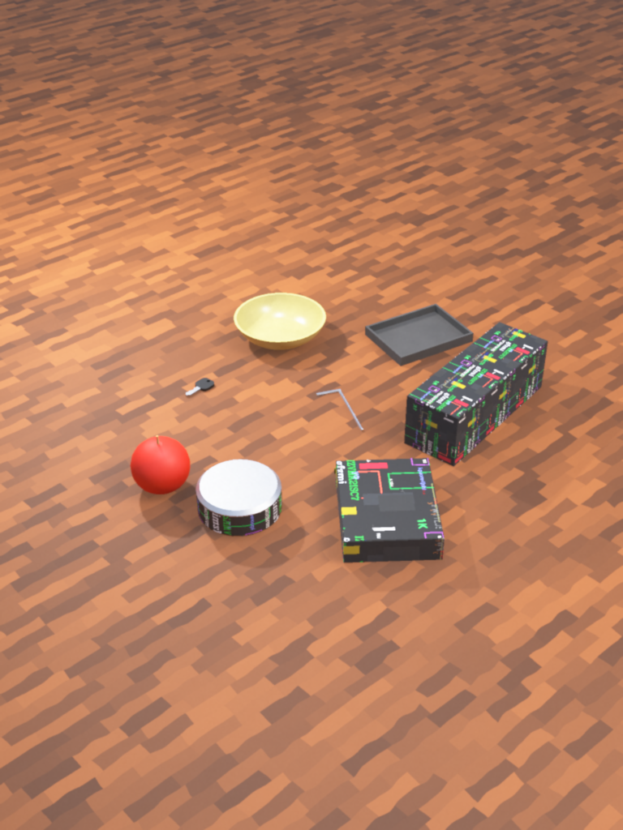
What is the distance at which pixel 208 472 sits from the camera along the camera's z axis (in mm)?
1131

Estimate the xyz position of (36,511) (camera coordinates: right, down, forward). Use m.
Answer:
(-0.278, 0.097, 1.138)

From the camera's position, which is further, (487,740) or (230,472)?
(230,472)

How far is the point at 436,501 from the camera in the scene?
110.3 cm

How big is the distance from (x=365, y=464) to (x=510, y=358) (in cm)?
21.8

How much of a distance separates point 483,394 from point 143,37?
142.2cm

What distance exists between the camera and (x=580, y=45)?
2227 mm

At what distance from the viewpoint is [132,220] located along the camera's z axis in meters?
1.641

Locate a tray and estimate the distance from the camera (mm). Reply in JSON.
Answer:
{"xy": [418, 334], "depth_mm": 1390}

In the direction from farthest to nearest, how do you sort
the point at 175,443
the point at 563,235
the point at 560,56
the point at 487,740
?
the point at 560,56, the point at 563,235, the point at 175,443, the point at 487,740

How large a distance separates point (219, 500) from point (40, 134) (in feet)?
3.398

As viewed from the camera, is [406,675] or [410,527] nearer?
[406,675]

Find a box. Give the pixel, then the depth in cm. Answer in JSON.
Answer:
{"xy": [388, 511], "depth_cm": 109.2}

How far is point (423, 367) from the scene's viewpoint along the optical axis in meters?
1.338

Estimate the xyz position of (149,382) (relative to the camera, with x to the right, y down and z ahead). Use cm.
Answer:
(-19.0, -3.9, 131.6)

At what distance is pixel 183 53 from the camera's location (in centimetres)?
220.1

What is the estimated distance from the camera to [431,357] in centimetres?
135.5

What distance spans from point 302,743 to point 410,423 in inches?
15.85

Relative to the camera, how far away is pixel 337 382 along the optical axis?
1.315m
